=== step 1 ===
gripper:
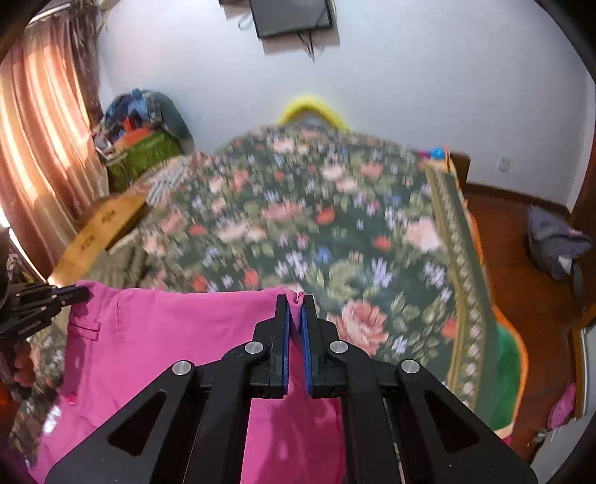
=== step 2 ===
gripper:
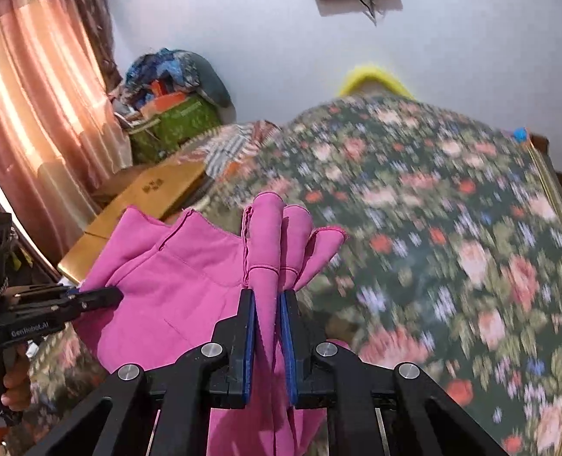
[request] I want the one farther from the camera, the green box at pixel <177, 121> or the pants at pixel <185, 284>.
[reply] The green box
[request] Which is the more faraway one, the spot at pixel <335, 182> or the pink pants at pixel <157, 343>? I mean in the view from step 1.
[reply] The spot at pixel <335, 182>
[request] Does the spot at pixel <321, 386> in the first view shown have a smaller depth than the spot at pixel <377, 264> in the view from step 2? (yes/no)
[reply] Yes
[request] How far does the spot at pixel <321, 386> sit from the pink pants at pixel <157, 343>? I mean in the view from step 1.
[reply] 14.0 centimeters
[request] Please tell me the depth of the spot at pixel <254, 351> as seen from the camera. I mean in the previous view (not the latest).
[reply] 7.5 centimeters
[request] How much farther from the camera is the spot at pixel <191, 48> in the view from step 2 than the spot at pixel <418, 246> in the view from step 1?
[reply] 115.0 centimeters
